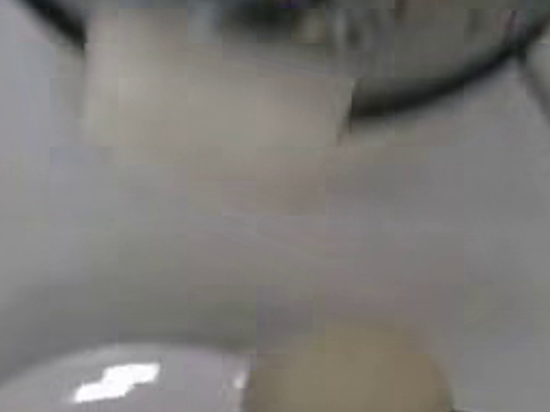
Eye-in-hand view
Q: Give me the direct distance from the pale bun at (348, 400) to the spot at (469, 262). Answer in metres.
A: About 0.242 metres, straight-line.
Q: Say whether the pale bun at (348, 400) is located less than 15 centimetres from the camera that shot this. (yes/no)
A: no
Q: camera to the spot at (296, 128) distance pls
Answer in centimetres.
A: The depth is 23.0 centimetres.
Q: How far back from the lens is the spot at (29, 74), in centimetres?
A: About 43.1 centimetres from the camera.
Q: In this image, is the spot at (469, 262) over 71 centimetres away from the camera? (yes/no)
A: no
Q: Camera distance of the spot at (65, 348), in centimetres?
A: It's roughly 40.0 centimetres from the lens.
